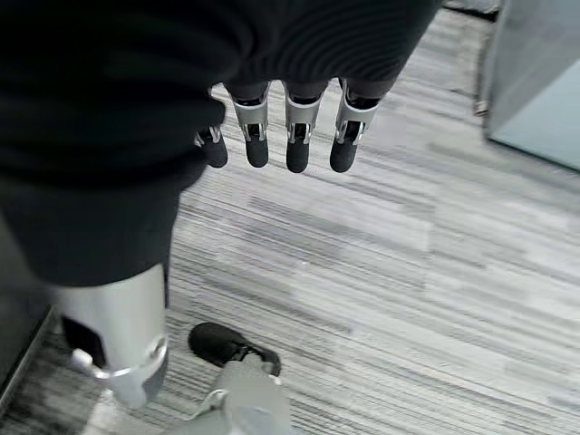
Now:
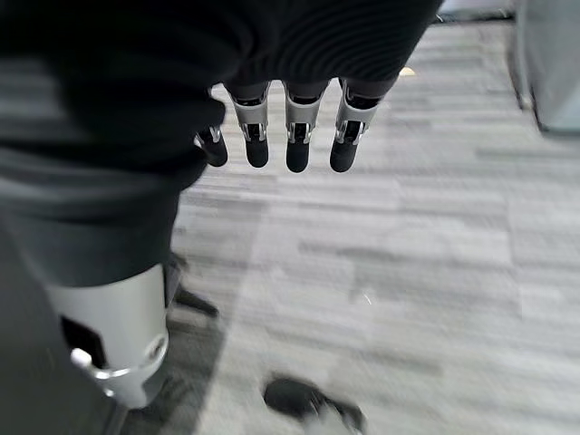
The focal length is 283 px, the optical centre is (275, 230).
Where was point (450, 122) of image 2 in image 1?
[413, 110]
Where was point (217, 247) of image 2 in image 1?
hidden
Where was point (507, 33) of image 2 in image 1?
[485, 32]
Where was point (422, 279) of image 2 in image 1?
[353, 251]
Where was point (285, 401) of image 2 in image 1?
[209, 342]
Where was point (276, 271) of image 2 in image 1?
[223, 220]
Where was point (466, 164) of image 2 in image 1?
[415, 154]
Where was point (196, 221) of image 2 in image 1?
hidden
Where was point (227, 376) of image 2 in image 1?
hidden
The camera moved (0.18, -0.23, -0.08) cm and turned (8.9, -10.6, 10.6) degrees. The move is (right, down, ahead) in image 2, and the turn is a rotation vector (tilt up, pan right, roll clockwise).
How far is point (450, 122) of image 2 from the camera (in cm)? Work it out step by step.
Match in image 1: (413, 110)
Lens distortion: small
With the camera's turn undone = (413, 110) rotated by (-8.9, 10.6, -10.6) degrees = (451, 121)
Disparity in x = 451 − 450 = 1 px, too small to triangulate
Depth by eye ≈ 75.1 cm
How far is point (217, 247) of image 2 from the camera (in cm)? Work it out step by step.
Match in image 1: hidden, so can't triangulate
Depth by eye ≈ 70.6 cm
